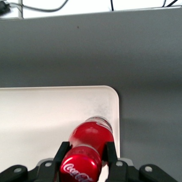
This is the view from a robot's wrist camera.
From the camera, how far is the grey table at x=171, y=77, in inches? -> About 15 in.
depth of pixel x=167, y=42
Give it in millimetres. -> About 390 mm.
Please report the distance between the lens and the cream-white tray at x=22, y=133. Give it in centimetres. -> About 41 cm.
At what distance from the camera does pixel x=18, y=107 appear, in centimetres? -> About 42 cm.
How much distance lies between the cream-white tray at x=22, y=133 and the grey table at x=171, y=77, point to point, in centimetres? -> About 39 cm.
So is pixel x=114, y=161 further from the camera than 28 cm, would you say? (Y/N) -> N.
